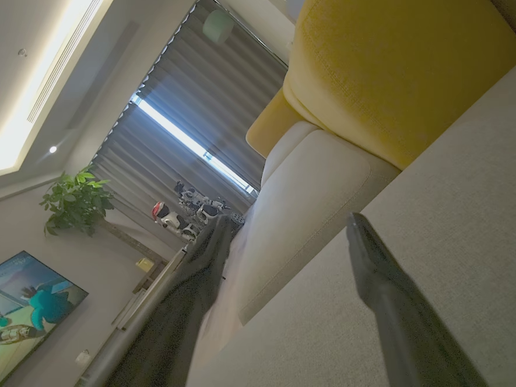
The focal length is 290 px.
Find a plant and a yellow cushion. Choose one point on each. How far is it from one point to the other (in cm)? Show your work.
Plant: at (78, 198), depth ≈ 318.2 cm
Yellow cushion: at (407, 45), depth ≈ 49.8 cm
Offset across the image ≈ 254.8 cm
Depth offset = 318.2 − 49.8 = 268.4 cm
Total distance = √(offset across the image² + depth offset²) = √(254.8² + 268.4²) = 370.1 cm
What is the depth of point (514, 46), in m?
0.505
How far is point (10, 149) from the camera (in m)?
2.849
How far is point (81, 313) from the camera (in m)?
2.614
